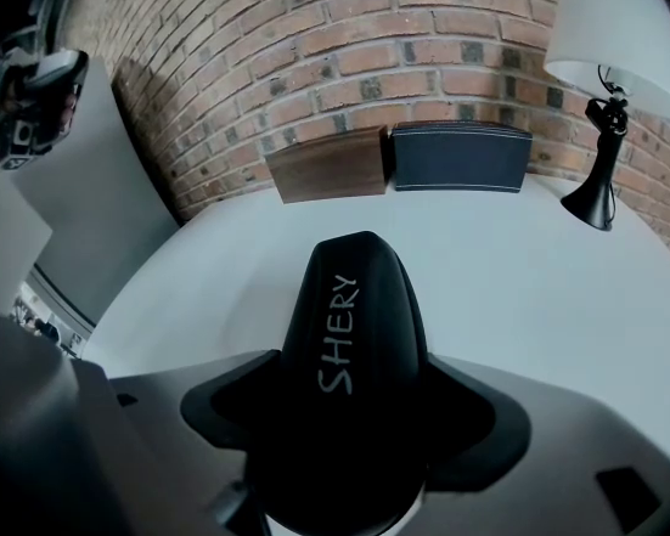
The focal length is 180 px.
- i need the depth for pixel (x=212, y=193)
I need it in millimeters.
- Around 565 mm.
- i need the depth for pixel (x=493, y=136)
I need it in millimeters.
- Around 161 mm.
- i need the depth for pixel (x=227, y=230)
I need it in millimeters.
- Around 361 mm.
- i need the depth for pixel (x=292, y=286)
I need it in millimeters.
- Around 196 mm.
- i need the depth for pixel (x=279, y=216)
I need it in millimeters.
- Around 327 mm.
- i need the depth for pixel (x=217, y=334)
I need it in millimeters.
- Around 179 mm.
